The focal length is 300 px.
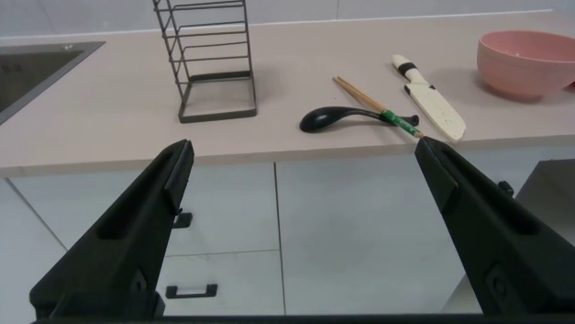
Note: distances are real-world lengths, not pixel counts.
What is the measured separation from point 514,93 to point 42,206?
731mm

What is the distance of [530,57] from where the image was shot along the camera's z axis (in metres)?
0.515

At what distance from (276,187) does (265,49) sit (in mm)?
383

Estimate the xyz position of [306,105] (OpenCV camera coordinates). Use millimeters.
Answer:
(30, -88, 470)

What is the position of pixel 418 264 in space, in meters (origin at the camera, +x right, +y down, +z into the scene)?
(0.260, 0.204, 0.592)

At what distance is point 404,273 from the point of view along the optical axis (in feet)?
2.001

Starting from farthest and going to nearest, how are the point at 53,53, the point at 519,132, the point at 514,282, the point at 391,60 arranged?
the point at 53,53 → the point at 391,60 → the point at 519,132 → the point at 514,282

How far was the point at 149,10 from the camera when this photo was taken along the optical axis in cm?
80.6

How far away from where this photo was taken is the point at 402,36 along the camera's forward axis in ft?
2.405

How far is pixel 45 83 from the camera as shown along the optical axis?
0.572 meters

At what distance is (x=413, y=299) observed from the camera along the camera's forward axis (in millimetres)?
688

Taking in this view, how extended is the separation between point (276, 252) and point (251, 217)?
0.105 meters

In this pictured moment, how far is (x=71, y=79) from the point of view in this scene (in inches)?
22.97

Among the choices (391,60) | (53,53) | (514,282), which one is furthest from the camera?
(53,53)

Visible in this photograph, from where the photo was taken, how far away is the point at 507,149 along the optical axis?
395 mm

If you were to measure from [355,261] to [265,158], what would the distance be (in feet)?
1.027

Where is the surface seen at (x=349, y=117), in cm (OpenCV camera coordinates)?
(8.9, -6.3, 43.2)

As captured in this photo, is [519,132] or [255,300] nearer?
[519,132]

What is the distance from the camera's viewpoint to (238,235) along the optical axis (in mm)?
499

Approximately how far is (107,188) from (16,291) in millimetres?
399

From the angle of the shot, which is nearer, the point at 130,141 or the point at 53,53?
the point at 130,141

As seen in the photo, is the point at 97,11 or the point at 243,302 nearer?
the point at 243,302

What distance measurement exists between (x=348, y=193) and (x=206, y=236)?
0.242 meters
